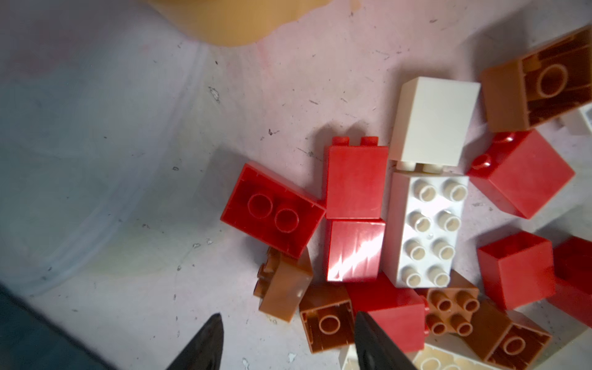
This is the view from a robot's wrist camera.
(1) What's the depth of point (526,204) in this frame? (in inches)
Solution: Around 4.6 inches.
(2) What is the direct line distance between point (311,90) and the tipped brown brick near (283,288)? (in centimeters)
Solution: Around 10.3 centimeters.
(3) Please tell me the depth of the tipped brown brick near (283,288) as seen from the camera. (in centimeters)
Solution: Around 11.5 centimeters.
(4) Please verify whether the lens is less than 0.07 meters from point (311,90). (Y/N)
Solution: N.
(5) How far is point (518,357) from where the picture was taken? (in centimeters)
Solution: Around 14.1 centimeters.
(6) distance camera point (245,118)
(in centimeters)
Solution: Around 11.7 centimeters.
